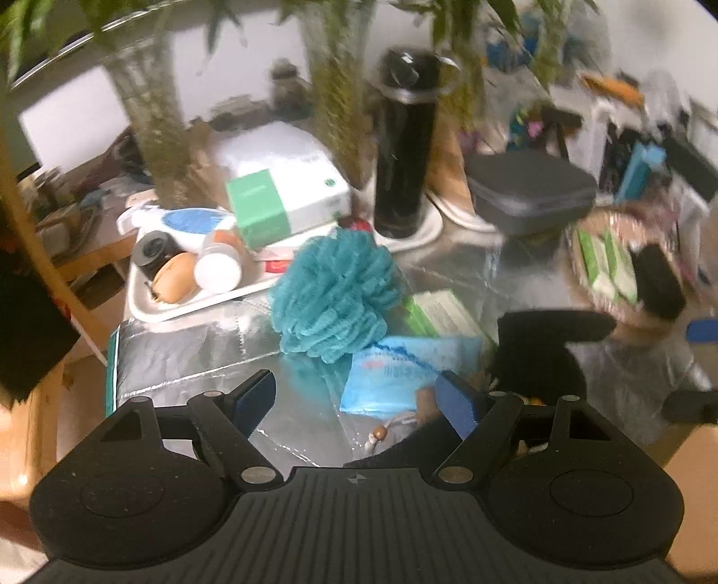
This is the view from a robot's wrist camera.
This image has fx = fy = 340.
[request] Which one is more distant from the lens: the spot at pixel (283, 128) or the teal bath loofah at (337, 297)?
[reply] spot at pixel (283, 128)
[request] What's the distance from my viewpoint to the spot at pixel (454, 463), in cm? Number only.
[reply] 6.4
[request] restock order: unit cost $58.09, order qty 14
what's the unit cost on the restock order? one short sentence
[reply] The unit cost is $58.09.
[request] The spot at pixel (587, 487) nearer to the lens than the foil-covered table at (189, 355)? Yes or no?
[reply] Yes.
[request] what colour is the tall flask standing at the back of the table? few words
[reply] Black
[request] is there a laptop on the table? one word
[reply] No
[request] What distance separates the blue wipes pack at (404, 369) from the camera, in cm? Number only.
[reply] 29.5
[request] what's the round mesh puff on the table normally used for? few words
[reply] Washing the body
